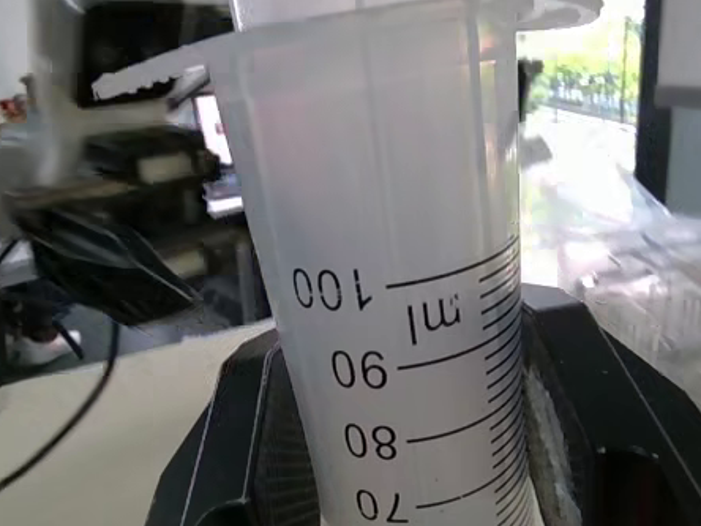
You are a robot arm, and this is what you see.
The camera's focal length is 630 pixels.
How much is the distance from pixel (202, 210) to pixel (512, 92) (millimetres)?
161 mm.
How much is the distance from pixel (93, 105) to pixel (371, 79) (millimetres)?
175 mm.
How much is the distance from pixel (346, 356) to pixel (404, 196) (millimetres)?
20 mm.
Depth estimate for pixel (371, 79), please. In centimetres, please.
6.4 cm.
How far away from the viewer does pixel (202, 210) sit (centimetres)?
21.7 cm.
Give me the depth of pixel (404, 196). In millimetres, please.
67 mm.
